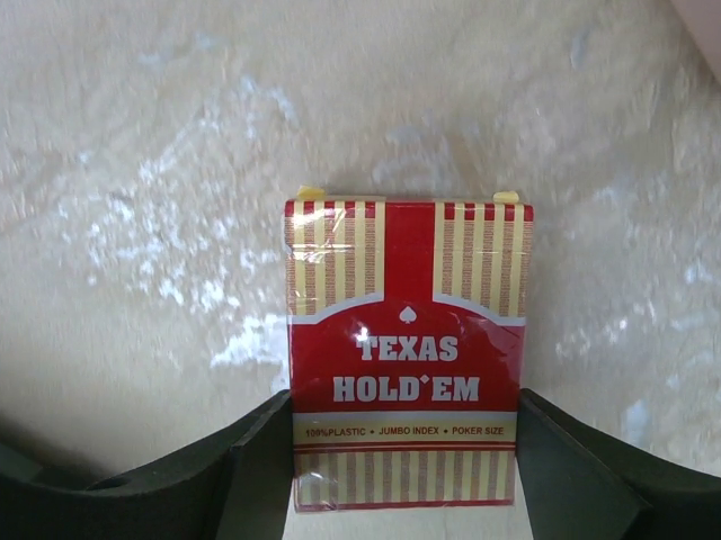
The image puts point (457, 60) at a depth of 13.8 centimeters.
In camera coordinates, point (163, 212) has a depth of 16.5 centimeters.
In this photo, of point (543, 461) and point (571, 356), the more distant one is point (571, 356).
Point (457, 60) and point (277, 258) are 8.1 centimeters apart.
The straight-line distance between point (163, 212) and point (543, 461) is 13.5 centimeters.
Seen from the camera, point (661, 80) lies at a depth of 12.8 centimeters.
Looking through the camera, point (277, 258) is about 16.1 centimeters away.
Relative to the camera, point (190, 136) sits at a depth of 15.9 centimeters.
